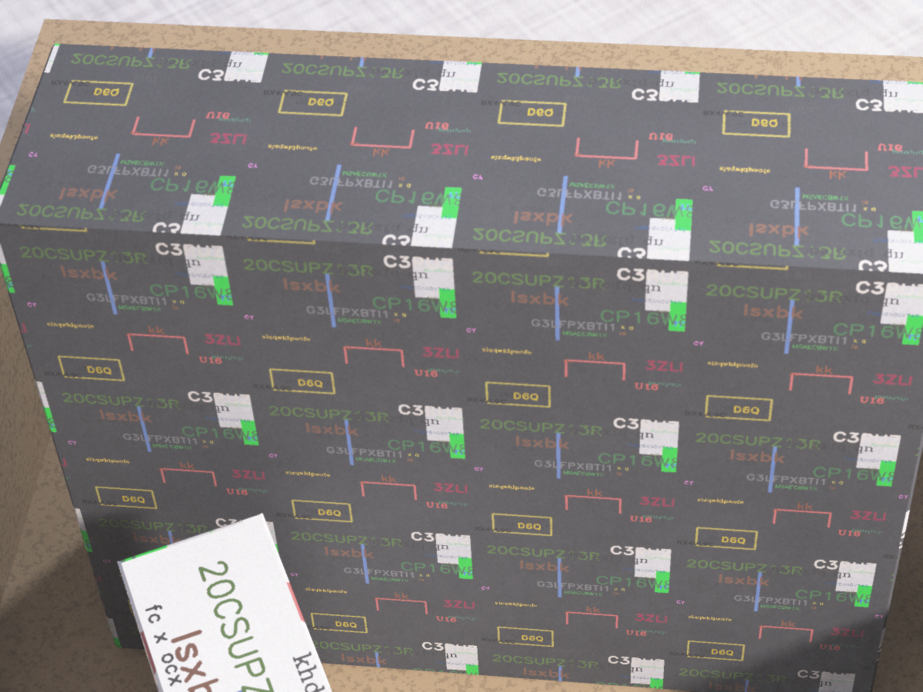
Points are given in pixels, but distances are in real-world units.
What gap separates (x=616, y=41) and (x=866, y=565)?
28.1cm

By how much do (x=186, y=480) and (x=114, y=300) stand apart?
0.066 metres

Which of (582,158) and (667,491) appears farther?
(667,491)

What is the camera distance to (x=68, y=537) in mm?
602

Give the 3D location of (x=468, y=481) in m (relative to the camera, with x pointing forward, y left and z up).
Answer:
(0.499, -0.002, -0.033)

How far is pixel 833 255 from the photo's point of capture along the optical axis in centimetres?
43.2

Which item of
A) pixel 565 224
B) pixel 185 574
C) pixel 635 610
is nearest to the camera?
pixel 565 224

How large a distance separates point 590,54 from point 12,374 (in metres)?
0.194

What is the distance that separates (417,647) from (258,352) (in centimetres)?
12.2

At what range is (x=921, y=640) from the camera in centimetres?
56.8

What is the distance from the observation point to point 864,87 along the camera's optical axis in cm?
46.6

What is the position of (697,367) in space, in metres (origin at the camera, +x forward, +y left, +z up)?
(0.458, -0.052, -0.005)

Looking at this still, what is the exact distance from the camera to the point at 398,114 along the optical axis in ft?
1.530

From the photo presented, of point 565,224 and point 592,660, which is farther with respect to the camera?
point 592,660

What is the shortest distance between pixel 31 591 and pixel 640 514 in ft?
0.629

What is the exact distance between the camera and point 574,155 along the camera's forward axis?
0.455 m

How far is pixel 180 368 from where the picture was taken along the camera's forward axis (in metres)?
0.479

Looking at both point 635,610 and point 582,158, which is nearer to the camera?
point 582,158

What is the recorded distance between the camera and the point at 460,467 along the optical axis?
49.5cm

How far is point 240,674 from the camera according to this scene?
463 millimetres

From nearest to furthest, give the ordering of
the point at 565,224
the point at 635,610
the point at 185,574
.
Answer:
the point at 565,224 → the point at 185,574 → the point at 635,610

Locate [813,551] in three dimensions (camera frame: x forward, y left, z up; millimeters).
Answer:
(505, -86, -50)

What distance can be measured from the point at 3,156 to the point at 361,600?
0.173 metres
